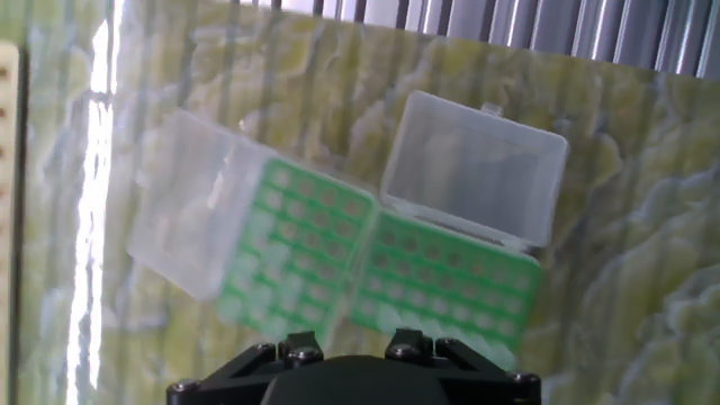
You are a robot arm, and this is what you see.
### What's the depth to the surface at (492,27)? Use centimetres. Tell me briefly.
Seen from the camera, the surface at (492,27) lies at a depth of 48.0 cm.

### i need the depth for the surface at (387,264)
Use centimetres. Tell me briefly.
The z-distance from the camera to the surface at (387,264) is 37.1 cm.

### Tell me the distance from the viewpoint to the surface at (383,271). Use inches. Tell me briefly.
The surface at (383,271) has a depth from the camera of 14.6 in.

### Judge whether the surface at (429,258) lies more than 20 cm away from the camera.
Yes.

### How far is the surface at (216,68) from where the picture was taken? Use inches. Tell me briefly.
The distance from the camera to the surface at (216,68) is 19.3 in.

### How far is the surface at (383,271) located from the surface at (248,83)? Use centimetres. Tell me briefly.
The distance separating the surface at (383,271) and the surface at (248,83) is roughly 23.9 cm.

